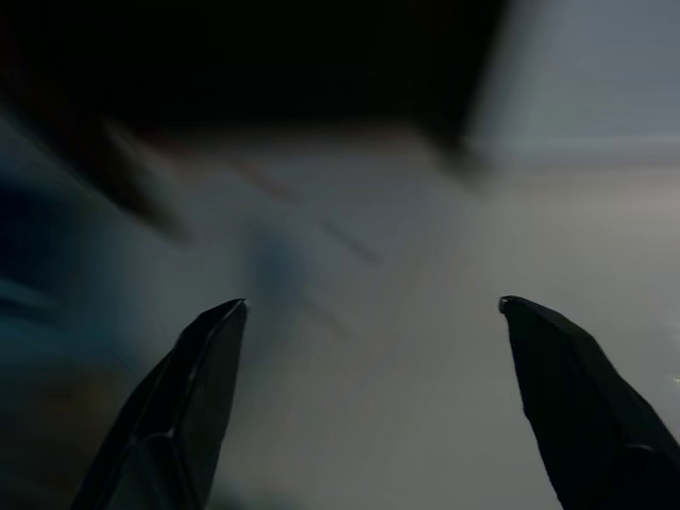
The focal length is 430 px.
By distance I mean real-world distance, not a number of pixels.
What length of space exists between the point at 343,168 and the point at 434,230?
21.8 centimetres

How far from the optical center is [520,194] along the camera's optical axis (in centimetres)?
84.6

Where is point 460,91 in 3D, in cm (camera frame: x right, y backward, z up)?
(23.3, -83.2, 31.1)

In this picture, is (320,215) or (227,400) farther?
(320,215)

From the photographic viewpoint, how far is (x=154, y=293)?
33.02 inches

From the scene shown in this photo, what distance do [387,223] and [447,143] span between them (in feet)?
0.70

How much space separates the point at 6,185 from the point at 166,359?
1.01 metres

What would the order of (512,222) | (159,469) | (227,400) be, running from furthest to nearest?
(512,222) → (227,400) → (159,469)

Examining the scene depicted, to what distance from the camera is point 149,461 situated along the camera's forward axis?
0.07 m

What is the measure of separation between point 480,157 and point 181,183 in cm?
60.5

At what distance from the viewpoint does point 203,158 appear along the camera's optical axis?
2.852 ft

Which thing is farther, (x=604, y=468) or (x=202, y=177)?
(x=202, y=177)

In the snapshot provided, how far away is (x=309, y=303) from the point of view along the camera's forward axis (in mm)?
816

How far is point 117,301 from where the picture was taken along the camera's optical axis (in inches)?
33.08

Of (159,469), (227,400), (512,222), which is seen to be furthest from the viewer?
(512,222)

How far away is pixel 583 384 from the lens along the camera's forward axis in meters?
0.08

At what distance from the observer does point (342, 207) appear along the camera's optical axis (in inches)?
33.33

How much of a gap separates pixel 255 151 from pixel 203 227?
187 mm

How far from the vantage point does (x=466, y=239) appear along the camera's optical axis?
32.68 inches

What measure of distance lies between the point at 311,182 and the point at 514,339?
77.6cm

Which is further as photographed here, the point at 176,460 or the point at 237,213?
the point at 237,213

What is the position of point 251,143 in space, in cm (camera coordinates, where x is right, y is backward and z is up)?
(-18.3, -87.6, 22.1)

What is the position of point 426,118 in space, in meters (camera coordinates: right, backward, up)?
(0.173, -0.866, 0.270)
